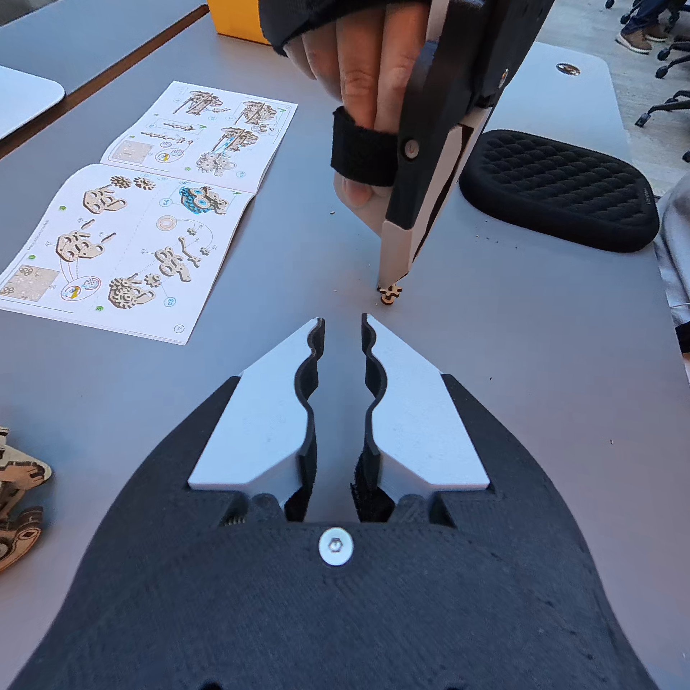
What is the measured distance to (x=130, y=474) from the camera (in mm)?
156

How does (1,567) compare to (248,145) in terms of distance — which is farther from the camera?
(248,145)

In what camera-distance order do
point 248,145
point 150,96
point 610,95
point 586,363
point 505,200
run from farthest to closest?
point 610,95 → point 150,96 → point 248,145 → point 505,200 → point 586,363

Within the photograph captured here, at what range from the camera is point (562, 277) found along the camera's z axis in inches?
9.67

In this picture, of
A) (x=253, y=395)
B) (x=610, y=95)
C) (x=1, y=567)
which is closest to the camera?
(x=253, y=395)

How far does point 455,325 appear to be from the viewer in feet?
0.707

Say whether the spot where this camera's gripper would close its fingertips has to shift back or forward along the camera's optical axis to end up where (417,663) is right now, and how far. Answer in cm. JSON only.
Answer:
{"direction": "back", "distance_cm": 11.4}

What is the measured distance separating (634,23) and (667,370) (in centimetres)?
410.1

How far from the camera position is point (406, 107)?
9.8 centimetres

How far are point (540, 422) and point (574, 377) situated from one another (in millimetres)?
48

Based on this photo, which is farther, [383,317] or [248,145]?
[248,145]

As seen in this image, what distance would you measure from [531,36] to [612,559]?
10.01 inches

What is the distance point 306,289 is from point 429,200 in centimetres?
11.1

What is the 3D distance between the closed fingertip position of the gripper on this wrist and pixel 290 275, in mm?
90

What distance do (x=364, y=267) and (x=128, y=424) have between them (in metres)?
0.189

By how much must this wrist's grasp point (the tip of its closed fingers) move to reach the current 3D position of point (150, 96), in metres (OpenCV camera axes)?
(-0.207, -0.251, 0.156)

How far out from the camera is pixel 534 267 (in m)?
0.248

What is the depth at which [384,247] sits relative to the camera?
0.526ft

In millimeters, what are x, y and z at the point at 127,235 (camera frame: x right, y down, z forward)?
(-166, -83, 220)

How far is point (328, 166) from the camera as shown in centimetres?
28.4

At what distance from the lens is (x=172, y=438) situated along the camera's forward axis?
7.4cm

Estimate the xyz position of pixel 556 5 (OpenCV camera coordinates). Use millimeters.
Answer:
(2001, -3206, 2734)

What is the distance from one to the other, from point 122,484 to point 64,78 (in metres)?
0.432

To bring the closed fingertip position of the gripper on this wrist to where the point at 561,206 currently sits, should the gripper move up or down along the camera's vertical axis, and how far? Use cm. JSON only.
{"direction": "up", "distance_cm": 10.8}

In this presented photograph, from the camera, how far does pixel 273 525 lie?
5.3 centimetres

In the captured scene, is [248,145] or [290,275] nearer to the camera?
[290,275]

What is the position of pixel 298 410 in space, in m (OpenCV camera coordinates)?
(-0.013, 0.019, 0.082)
